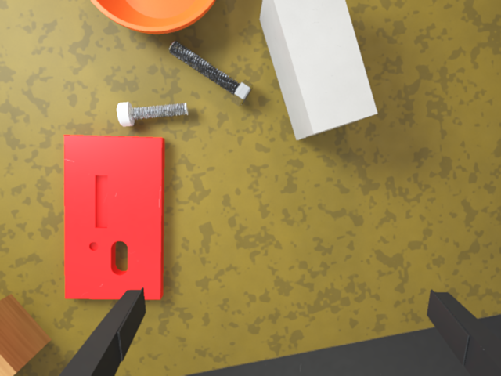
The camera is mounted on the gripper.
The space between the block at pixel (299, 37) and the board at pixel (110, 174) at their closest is 107 millimeters.
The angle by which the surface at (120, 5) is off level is 45°.
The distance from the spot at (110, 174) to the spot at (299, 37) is 182 millimeters.
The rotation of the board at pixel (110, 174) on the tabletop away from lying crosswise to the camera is 89°.
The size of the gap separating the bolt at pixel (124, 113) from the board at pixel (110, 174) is 8 millimeters.
